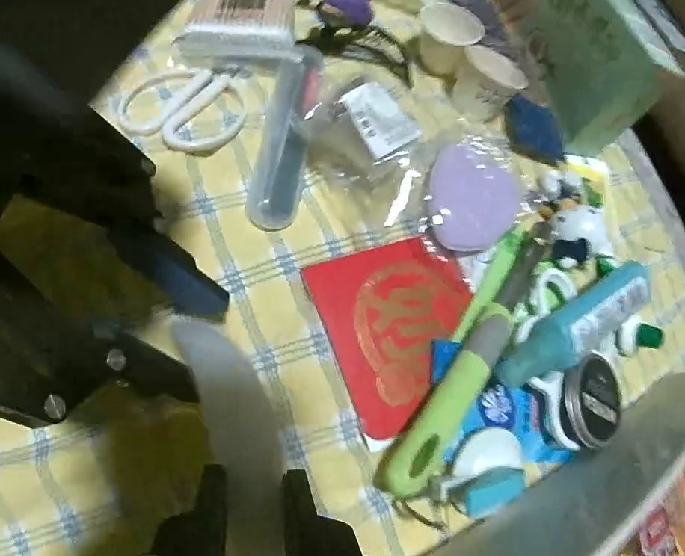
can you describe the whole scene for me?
a table covered in a yellow and blue checked cloth is cluttered with small items, including white-handled scissors, paper cups, a red card with gold markings and a green-handled tool. a purple oval item in clear plastic sits near the middle, and a pale green box stands towards the back. black gripper parts come in from the left and bottom, with a pale curved object between the ones at the bottom.

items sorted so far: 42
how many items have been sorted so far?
42 items have been sorted so far.

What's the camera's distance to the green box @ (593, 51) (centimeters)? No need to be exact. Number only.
31

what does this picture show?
a black robot gripper is over a table with a yellow checked cloth, where lots of small household items are scattered about.

